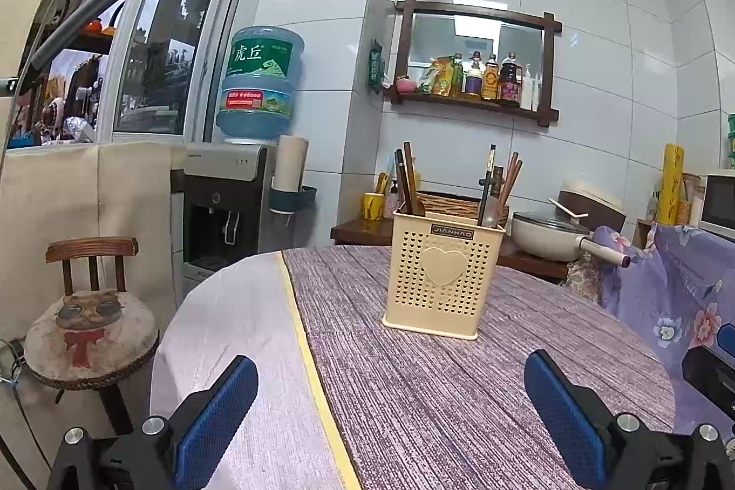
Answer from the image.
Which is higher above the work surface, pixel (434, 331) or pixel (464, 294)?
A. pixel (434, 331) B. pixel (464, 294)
B.
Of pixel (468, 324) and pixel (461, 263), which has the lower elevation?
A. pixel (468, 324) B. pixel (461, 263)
A.
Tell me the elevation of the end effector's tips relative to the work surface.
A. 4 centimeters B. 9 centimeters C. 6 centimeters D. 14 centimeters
D.
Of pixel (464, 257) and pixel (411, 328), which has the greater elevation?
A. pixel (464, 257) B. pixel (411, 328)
A.
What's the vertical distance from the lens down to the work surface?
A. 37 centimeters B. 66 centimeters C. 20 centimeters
C.
